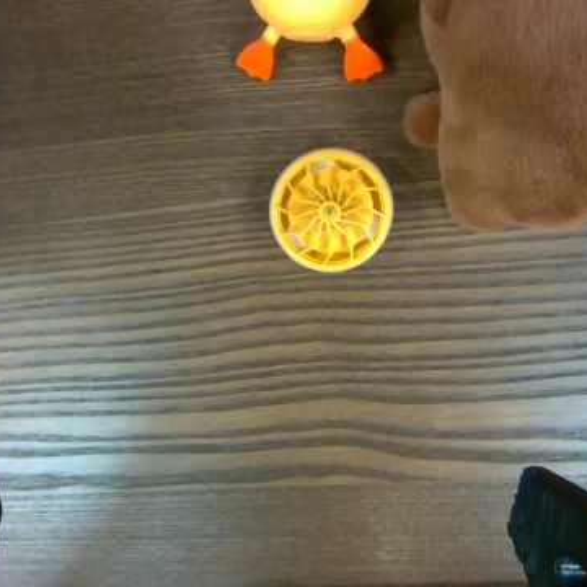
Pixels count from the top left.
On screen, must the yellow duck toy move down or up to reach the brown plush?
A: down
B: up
A: down
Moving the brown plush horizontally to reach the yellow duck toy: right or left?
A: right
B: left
B: left
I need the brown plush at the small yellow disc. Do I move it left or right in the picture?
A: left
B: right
A: left
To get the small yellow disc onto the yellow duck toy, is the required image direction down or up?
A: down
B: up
B: up
